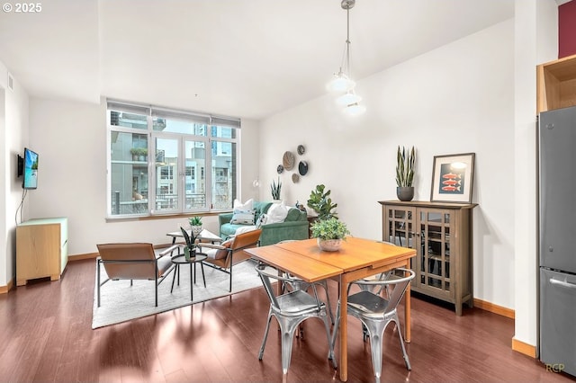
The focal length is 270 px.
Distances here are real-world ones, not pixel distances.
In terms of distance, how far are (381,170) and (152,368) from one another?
3504 mm

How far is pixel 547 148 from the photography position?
202cm

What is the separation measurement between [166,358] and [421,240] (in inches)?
109

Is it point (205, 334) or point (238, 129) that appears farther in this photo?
point (238, 129)

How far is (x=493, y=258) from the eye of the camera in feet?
9.52

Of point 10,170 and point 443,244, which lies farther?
point 10,170

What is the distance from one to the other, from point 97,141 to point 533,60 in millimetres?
6268

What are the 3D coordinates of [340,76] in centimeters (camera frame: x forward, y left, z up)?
(245, -47, 103)

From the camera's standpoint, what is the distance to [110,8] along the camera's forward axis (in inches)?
99.2

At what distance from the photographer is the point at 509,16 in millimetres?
2730

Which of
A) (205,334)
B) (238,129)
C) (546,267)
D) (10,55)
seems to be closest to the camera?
(546,267)

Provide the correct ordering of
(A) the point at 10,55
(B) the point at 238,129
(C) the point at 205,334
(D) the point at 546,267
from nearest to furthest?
(D) the point at 546,267 < (C) the point at 205,334 < (A) the point at 10,55 < (B) the point at 238,129

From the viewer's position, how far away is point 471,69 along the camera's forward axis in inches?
121

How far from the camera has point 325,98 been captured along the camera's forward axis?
5043 mm

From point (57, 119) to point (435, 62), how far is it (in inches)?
239

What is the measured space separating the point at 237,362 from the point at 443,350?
166 cm

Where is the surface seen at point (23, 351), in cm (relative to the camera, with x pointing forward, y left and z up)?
(223, 216, -131)

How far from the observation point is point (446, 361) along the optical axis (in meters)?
2.07

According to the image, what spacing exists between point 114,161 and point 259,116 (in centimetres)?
326

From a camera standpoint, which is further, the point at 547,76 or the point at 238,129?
the point at 238,129

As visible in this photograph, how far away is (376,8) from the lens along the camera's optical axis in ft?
8.48

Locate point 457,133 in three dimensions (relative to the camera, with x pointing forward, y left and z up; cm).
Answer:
(318, -198, 68)

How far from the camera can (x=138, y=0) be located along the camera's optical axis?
2.42 metres
